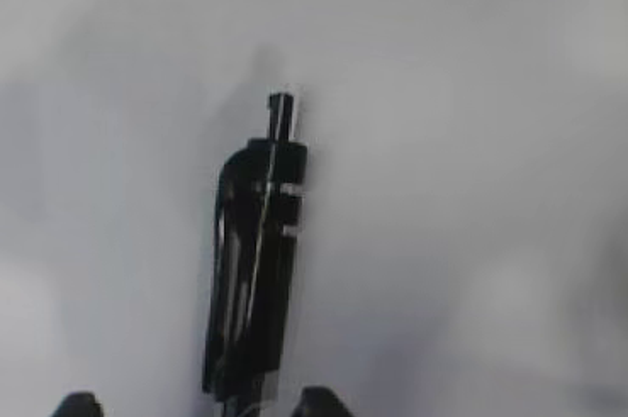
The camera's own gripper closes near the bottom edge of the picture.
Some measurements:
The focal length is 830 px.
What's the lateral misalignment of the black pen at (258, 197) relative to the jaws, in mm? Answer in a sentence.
To be in line with the black pen at (258, 197), the fingertips should slide 13 millimeters right.
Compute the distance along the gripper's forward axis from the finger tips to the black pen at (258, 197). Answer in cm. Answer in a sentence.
In the gripper's forward direction, the gap from the tips to the black pen at (258, 197) measures 4.3 centimeters.
